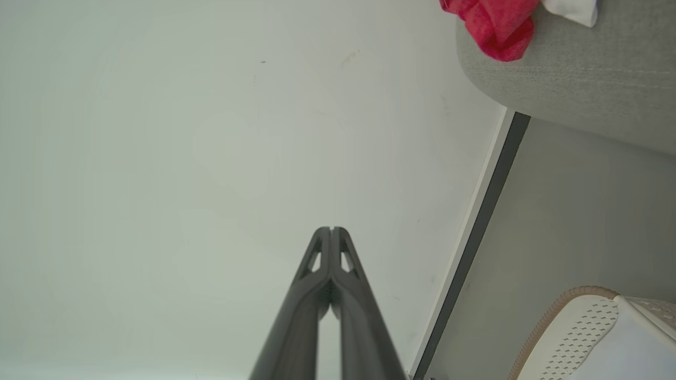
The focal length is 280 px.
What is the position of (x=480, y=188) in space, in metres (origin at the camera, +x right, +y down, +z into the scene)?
(0.354, -0.005, 0.691)

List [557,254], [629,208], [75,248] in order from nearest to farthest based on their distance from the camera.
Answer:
1. [629,208]
2. [557,254]
3. [75,248]

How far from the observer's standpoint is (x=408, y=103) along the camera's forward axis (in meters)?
0.61

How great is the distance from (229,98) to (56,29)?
34.4cm

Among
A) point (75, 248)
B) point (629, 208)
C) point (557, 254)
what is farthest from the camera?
point (75, 248)

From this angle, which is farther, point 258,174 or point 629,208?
point 258,174

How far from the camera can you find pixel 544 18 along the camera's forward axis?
20.0cm

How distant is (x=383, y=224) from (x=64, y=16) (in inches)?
30.89

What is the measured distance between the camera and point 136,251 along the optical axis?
2.293 feet

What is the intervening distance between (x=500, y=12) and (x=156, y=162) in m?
0.68

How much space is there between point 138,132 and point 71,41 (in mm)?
196

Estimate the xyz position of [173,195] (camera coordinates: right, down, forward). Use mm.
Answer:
(-393, 13, 654)

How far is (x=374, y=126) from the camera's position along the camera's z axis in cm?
62.5

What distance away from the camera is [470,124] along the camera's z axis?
2.093ft

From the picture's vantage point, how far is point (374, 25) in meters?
0.56

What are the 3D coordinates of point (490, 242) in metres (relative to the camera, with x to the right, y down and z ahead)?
(0.411, 0.140, 0.733)

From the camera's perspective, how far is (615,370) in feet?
1.15

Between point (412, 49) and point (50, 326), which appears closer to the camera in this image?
point (412, 49)

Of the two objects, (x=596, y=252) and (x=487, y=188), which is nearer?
(x=596, y=252)

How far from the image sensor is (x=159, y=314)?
0.78 meters

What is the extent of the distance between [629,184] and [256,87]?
68.0cm

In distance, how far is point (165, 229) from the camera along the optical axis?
0.68 metres

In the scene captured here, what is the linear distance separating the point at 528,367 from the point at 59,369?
1.38 m
